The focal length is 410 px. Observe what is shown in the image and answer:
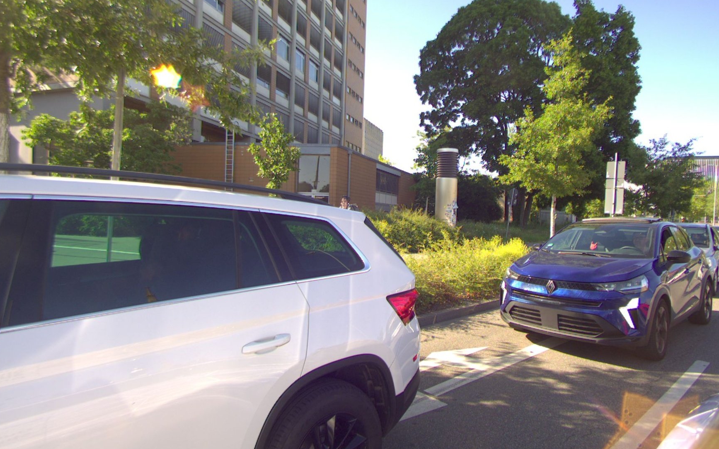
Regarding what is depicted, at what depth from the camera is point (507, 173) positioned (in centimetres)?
1207

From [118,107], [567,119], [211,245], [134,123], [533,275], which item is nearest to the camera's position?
[211,245]

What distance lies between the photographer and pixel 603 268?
4.60 metres

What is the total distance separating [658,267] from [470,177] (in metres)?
40.7

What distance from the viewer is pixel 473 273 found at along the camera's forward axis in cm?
776

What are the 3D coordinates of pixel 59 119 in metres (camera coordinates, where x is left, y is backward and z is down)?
(14.34, -19.69, -4.82)

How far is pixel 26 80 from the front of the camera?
4017 mm

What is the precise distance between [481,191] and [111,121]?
32800mm

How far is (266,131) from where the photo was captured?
16888mm

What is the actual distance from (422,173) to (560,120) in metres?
11.5

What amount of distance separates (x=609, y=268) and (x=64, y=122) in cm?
2348

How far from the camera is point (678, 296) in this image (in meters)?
5.14

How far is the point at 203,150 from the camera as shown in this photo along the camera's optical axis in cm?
2480

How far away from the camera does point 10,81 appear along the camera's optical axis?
4.21 meters

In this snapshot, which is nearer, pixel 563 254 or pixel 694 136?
pixel 563 254

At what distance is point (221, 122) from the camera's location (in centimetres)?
467

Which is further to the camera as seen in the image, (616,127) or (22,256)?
(616,127)

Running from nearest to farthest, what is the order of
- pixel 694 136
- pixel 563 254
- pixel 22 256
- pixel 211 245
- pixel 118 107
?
pixel 22 256 < pixel 211 245 < pixel 118 107 < pixel 563 254 < pixel 694 136

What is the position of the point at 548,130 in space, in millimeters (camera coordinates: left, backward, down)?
(-5231, -11368, -2505)

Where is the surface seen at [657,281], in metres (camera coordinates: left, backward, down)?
(-3.29, -4.54, 0.60)

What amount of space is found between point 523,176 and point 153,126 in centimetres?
1974

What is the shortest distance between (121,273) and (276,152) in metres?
15.0

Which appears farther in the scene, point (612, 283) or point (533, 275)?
point (533, 275)
